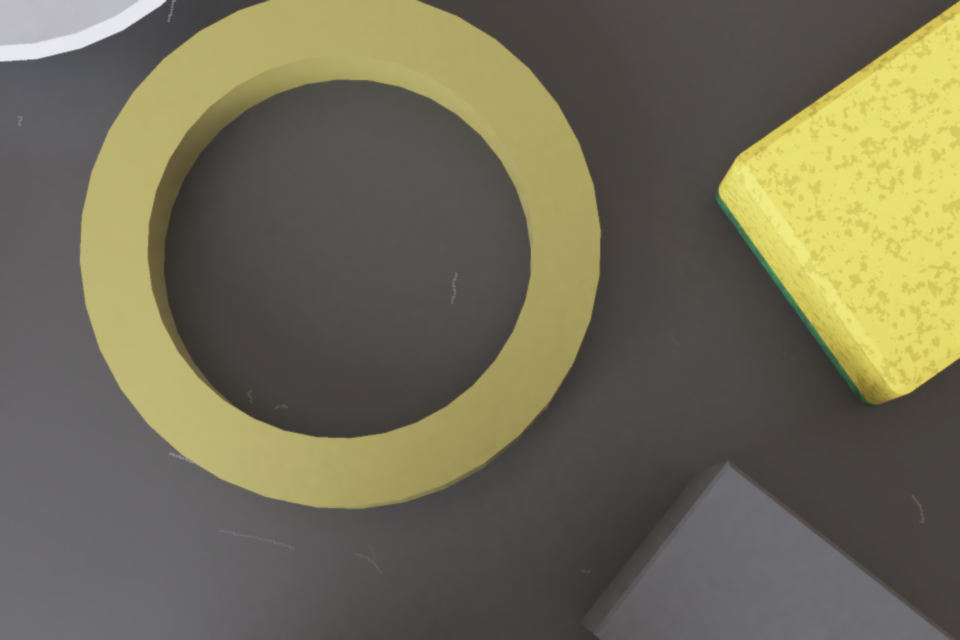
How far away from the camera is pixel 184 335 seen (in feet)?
1.618

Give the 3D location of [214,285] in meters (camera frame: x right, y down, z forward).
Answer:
(-0.055, -0.007, 0.494)

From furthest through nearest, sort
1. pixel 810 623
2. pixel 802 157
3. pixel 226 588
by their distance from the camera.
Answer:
pixel 226 588, pixel 802 157, pixel 810 623

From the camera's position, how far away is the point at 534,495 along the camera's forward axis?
490 mm

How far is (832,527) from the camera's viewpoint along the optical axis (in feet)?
1.604

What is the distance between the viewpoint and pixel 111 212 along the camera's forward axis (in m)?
0.471

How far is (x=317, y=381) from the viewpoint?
492 millimetres

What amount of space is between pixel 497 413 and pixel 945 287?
8.9 cm

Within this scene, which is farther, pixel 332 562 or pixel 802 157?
pixel 332 562

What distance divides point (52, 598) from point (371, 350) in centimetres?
8.2

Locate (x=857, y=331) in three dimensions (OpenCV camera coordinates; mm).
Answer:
(71, 2, 453)

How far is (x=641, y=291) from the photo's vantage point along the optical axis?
0.494 meters

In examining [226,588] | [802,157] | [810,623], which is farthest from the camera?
[226,588]

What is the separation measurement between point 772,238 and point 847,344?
0.083ft

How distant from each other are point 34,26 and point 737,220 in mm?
148

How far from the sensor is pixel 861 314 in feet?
1.483

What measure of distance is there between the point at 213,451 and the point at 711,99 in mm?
127

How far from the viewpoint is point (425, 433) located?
1.532 feet

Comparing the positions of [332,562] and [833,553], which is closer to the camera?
[833,553]

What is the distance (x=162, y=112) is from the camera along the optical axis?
1.553 ft

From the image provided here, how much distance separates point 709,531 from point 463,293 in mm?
92

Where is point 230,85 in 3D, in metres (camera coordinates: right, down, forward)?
(-0.049, -0.046, 0.474)
